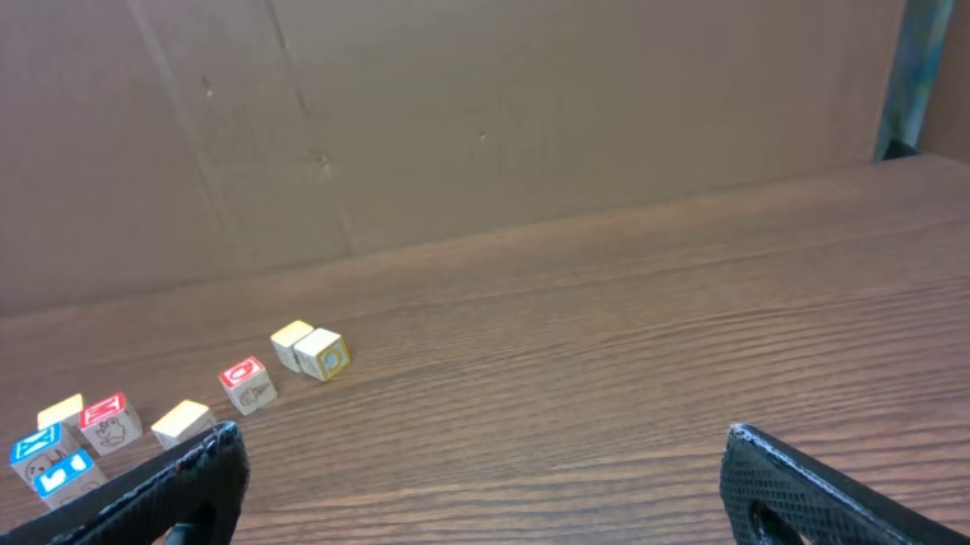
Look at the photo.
The horizontal offset in the image from the tool tip to the pale wooden block at (190,418) is 21.2 centimeters to the left.
In the pointing direction, the distance still to close between the jaws and the pale wooden block at (190,418) is 20.4 centimeters.
